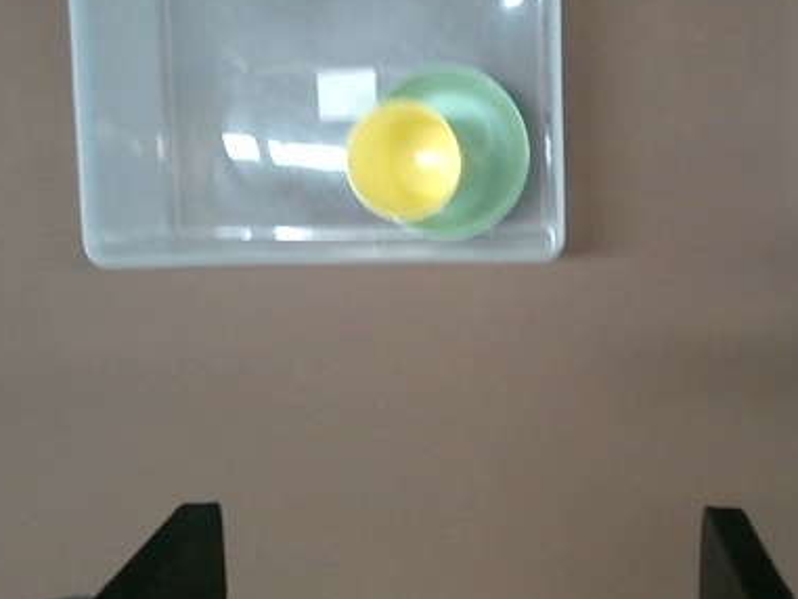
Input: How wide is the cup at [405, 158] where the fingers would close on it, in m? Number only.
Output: 0.073
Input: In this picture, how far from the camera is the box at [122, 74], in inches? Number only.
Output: 23.0
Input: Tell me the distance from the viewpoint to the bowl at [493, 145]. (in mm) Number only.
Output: 554
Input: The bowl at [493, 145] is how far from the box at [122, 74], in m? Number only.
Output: 0.276
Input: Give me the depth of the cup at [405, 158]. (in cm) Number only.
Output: 50.6
